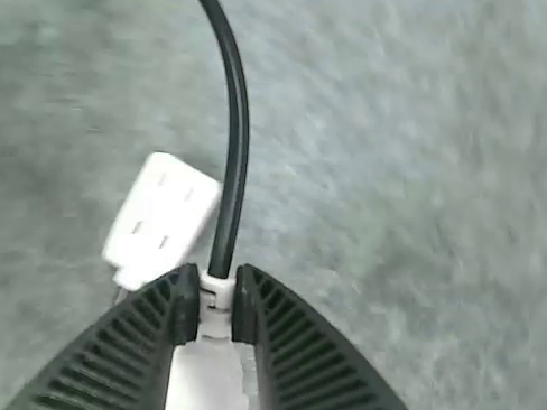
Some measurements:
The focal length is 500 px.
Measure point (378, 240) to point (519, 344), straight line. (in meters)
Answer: They're about 0.078 m apart.
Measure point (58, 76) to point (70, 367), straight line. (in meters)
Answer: They're about 0.166 m apart.
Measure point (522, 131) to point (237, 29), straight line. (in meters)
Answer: They're about 0.138 m apart.
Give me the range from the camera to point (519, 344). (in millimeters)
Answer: Point (519, 344) sits about 231 mm away.
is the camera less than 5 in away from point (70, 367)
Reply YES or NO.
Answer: YES
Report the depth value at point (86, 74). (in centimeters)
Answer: Somewhere near 22.0 cm.
